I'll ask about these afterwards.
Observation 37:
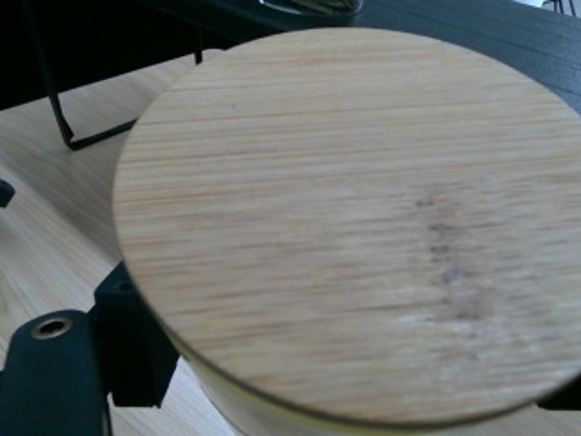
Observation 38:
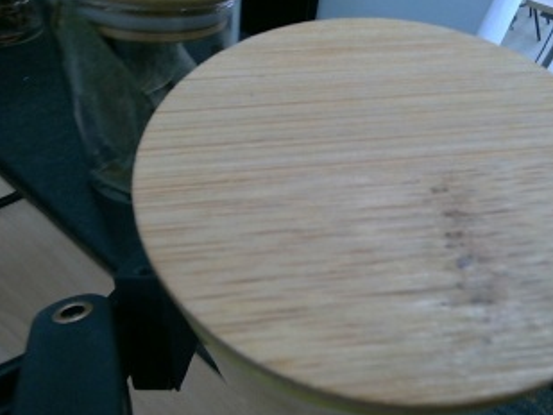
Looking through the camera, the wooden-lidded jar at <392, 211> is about 0.04 meters away.
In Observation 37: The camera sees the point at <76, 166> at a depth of 0.44 meters.
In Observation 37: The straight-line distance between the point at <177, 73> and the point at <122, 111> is 0.14 meters.
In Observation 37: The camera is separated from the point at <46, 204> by 0.39 meters.
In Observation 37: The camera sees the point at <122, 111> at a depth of 0.53 meters.
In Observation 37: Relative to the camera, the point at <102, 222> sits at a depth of 0.38 meters.
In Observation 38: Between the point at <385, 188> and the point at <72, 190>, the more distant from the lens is the point at <72, 190>.
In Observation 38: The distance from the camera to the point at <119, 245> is 0.15 meters.
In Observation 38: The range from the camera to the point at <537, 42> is 2.97 meters.
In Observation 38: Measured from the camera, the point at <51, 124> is 0.20 meters away.
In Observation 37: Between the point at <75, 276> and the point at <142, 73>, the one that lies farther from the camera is the point at <142, 73>.
